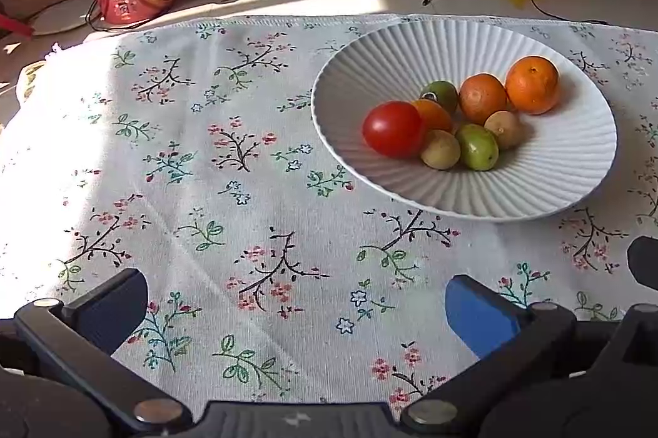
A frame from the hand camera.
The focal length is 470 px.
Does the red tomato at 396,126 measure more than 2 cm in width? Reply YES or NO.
YES.
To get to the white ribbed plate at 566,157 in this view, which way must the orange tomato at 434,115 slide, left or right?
Right.
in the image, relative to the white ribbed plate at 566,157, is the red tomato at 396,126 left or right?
Left.
